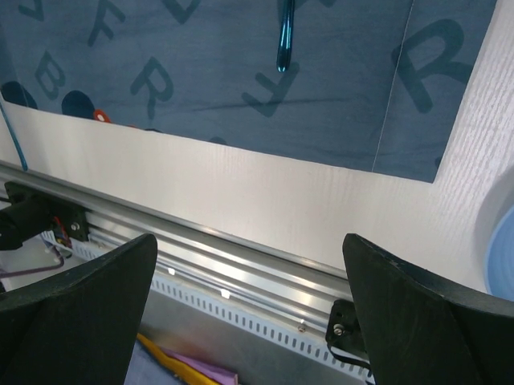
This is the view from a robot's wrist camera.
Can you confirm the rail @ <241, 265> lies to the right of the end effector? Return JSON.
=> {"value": false}
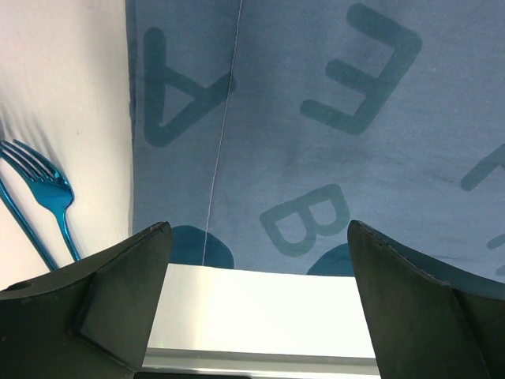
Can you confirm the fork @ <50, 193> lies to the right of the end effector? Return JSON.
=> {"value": false}
